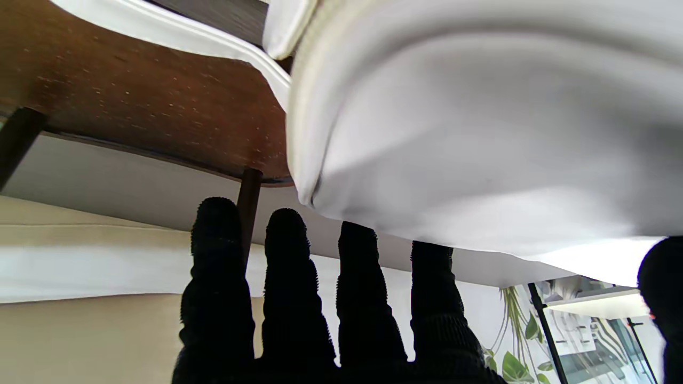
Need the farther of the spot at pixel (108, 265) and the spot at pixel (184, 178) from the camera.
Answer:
The farther one is the spot at pixel (108, 265).
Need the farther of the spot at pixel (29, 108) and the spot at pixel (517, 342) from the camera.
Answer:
The farther one is the spot at pixel (517, 342).
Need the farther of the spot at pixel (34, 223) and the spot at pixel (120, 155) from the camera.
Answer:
The farther one is the spot at pixel (34, 223).
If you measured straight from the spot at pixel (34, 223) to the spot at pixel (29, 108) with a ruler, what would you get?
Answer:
Approximately 0.199m.
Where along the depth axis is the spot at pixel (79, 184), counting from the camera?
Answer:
Close to 0.261m.
